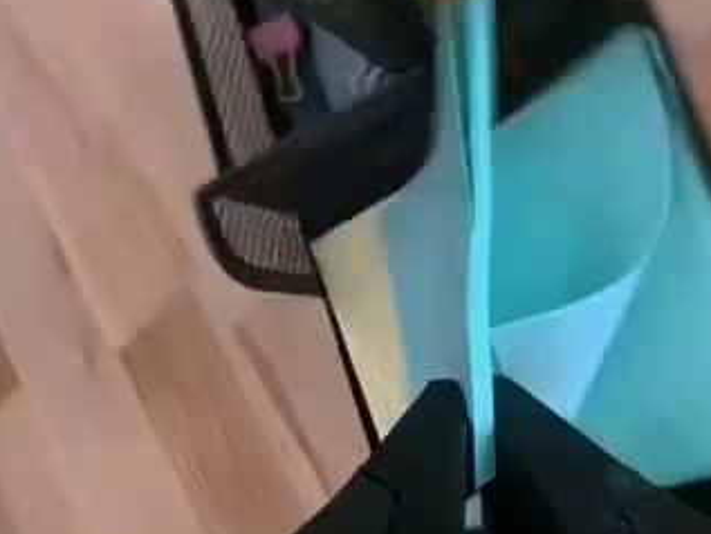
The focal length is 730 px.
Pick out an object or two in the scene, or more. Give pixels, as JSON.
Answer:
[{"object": "blue sticky-note sheet", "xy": [656, 306]}]

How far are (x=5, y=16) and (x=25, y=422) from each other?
0.159 m

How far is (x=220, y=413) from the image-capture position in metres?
0.227

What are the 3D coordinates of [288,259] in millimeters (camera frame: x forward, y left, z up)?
(189, 17, 2)

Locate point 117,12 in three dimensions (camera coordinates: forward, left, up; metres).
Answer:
(0.268, 0.085, 0.091)

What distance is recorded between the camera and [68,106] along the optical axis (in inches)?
10.83

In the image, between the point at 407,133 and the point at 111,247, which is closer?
the point at 407,133

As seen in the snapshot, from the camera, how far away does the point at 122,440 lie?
0.245 m

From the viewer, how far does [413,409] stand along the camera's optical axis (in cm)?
9.2

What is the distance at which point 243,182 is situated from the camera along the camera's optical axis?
0.166 metres

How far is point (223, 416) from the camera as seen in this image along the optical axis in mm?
226

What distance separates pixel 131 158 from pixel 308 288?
0.096 m

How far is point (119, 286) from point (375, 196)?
110 mm

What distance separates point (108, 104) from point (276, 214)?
11.7 cm

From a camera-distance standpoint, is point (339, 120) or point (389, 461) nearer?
point (389, 461)

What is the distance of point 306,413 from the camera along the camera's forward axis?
212 millimetres

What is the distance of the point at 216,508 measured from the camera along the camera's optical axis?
22.4 centimetres

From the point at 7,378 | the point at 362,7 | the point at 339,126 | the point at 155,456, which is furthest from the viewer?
the point at 7,378
